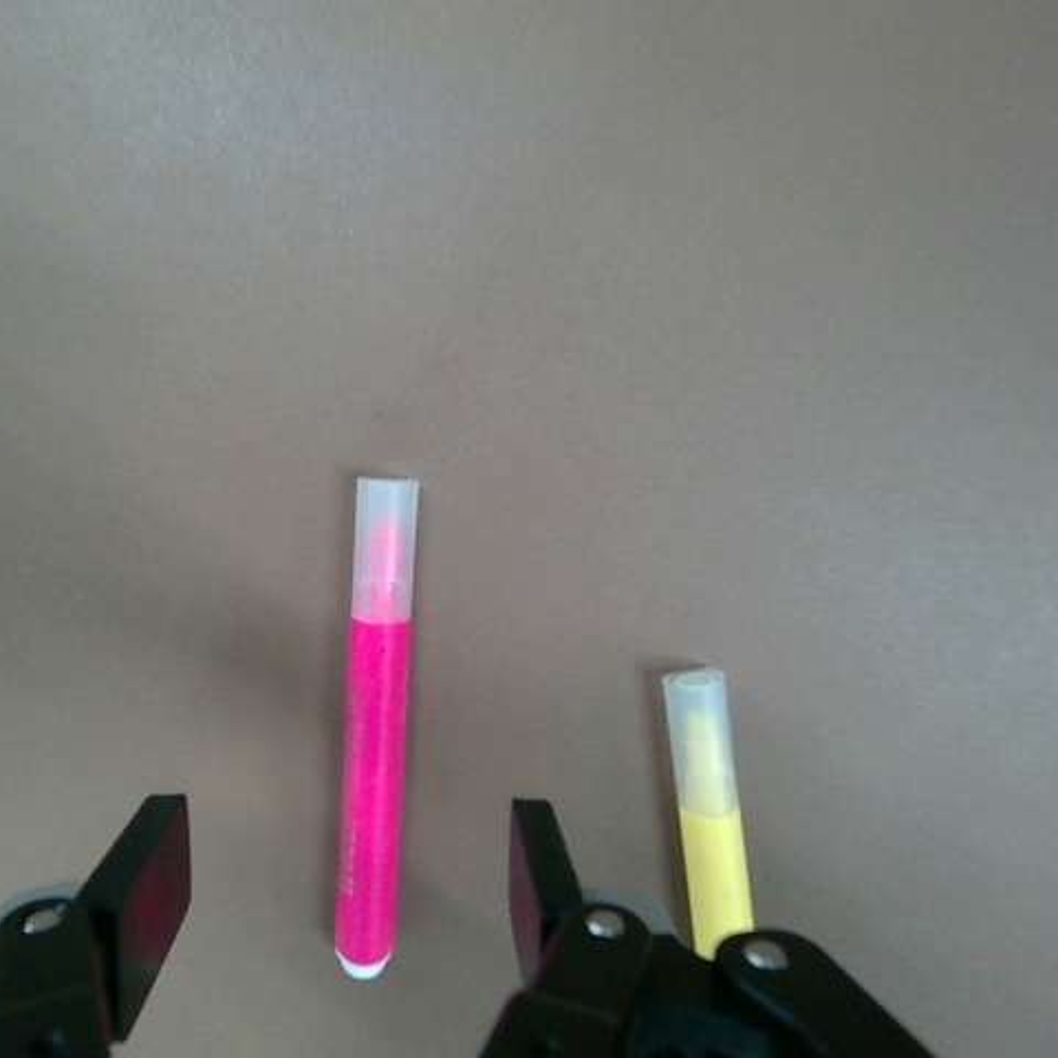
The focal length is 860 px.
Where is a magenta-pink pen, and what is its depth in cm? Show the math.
Location: (384, 560)
Edges: (362, 978), (388, 478)
Size in pixels = √((388 - 362)² + (978 - 478)²) = 501 px
Actual size ≈ 13.0 cm
Distance from the camera = focal length · actual size / size in pixels = 860 · 13.0 / 501 = 22.3 cm
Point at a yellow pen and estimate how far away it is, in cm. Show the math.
Location: (697, 699)
Edges: (680, 816), (740, 809)
Size in pixels = √((740 - 680)² + (816 - 809)²) = 60 px
Actual size ≈ 1.5 cm
Distance from the camera = focal length · actual size / size in pixels = 860 · 1.5 / 60 = 21.5 cm
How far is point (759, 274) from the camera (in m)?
0.207
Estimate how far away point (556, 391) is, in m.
0.212
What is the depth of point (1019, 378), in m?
0.209
